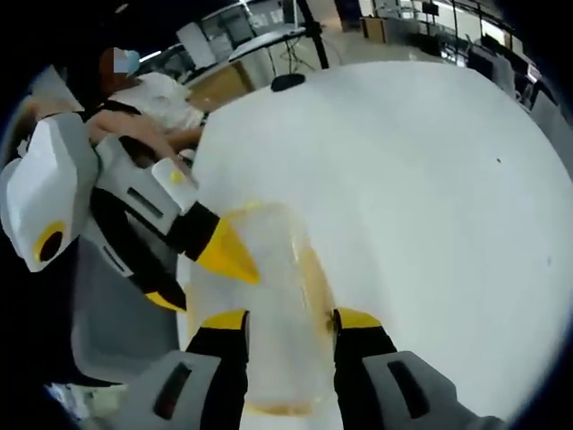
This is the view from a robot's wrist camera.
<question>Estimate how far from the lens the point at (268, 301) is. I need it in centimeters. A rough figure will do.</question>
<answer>20</answer>
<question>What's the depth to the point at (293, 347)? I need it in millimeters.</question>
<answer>168</answer>
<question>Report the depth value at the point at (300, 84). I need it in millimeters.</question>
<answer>424</answer>
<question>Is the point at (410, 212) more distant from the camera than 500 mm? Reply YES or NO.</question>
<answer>NO</answer>
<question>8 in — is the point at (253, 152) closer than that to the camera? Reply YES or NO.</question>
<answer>NO</answer>
